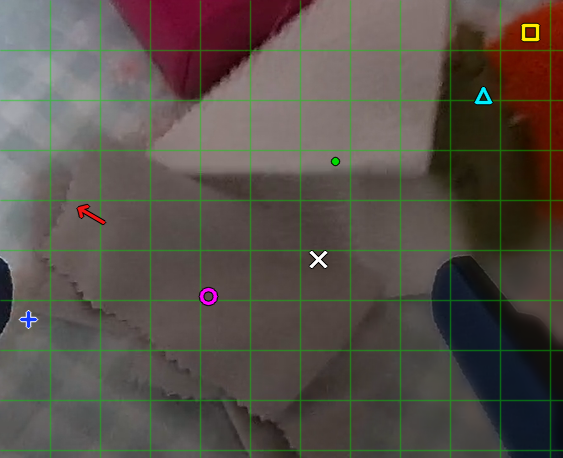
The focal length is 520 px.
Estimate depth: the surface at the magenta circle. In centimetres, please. Close to 14.5 centimeters.
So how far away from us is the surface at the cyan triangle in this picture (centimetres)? Roughly 15.2 centimeters.
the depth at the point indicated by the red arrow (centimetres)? Approximately 14.2 centimeters.
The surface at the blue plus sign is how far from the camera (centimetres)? Somewhere near 13.5 centimeters.
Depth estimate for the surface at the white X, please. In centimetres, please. Approximately 15.1 centimeters.
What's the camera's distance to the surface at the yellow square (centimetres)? Estimated at 14.3 centimeters.
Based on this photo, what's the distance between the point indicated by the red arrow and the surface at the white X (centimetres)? Close to 7.1 centimeters.
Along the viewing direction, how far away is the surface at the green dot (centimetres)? Close to 13.2 centimeters.
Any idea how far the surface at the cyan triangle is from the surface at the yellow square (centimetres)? Roughly 2.6 centimeters.
